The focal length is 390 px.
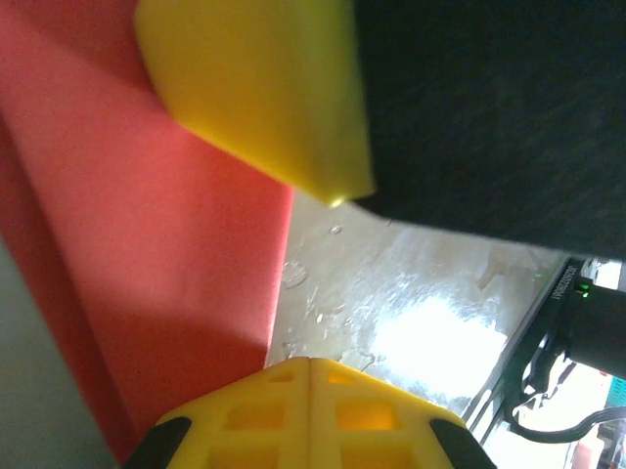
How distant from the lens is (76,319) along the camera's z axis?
5.8 cm

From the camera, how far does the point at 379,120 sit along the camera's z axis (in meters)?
0.036

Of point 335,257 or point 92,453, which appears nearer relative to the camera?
point 92,453

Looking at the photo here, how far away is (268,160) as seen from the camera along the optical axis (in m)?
0.045

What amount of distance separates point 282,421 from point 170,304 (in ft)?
0.099

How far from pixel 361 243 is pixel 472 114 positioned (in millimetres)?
73

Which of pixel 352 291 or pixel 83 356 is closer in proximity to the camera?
pixel 83 356

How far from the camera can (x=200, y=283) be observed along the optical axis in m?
0.071

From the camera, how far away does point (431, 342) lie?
153 mm

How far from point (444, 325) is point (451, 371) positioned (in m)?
0.032

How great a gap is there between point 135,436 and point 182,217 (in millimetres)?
41

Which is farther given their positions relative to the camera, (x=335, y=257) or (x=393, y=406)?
(x=335, y=257)

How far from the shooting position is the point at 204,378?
0.250 ft

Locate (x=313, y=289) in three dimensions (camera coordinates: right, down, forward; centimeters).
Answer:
(0.2, 1.3, 9.6)

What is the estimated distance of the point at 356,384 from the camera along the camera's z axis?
7.6 cm

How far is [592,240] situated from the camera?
0.125 feet

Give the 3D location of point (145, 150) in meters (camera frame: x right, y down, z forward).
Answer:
(-0.025, -0.013, 0.058)

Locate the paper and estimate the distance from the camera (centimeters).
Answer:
[147,243], 6.2 centimeters
